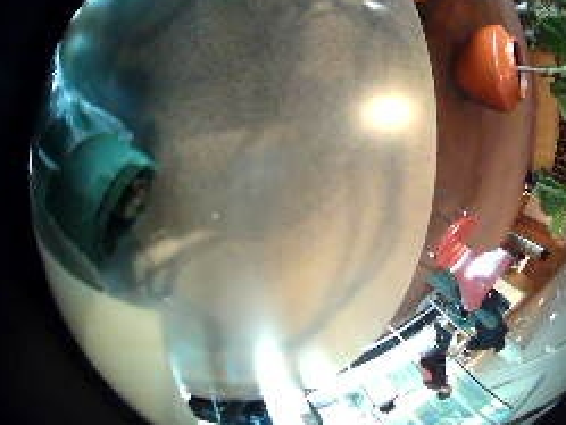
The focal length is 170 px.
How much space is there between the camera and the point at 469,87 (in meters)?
0.450

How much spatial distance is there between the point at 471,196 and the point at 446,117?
1119 millimetres

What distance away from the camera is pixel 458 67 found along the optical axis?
43.4 cm

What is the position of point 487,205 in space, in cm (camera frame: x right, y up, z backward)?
(271.9, -10.2, -124.3)

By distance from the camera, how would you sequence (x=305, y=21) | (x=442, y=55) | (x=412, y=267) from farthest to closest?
(x=442, y=55) > (x=412, y=267) > (x=305, y=21)

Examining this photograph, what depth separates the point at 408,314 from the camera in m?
2.139

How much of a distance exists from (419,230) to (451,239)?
112.0 centimetres

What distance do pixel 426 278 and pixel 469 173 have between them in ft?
4.724

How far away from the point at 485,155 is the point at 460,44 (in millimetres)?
1230

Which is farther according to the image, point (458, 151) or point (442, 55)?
point (458, 151)

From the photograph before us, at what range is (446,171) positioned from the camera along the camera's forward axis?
0.905m

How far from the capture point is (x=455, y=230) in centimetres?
66.6

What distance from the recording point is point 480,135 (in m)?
0.758

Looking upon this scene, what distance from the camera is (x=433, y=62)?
50.1cm

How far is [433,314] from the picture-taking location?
2016mm

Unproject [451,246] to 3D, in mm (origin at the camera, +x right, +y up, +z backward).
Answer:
(1001, -283, -731)

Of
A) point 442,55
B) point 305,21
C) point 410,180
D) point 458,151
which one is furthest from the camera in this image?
point 458,151

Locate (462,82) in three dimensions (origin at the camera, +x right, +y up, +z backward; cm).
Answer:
(115.9, 84.0, -48.1)

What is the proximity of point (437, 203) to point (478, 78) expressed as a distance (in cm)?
103.6

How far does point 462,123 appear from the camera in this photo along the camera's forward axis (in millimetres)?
709

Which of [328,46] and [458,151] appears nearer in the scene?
[328,46]

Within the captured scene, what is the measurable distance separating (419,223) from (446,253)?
1.196 m

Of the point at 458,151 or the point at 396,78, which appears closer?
the point at 396,78
